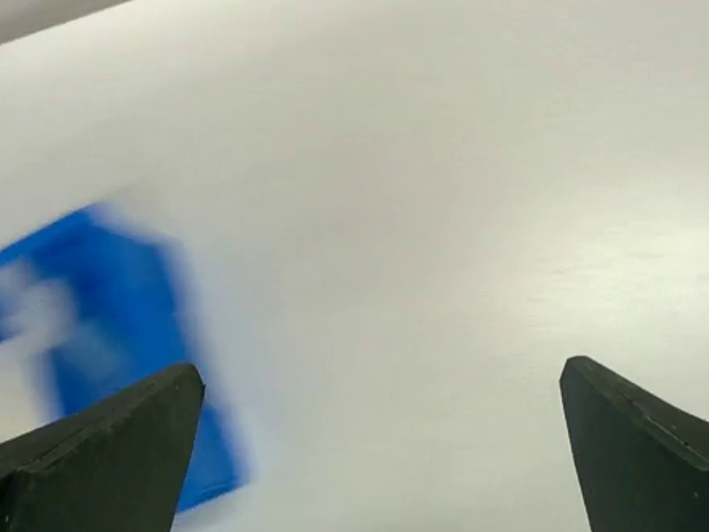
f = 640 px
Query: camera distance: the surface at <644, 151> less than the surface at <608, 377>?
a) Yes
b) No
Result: b) No
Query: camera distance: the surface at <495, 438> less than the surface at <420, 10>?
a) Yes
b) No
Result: a) Yes
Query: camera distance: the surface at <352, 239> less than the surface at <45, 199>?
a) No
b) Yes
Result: b) Yes
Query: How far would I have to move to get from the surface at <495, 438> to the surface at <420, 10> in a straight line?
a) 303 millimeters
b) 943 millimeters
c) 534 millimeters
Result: a) 303 millimeters
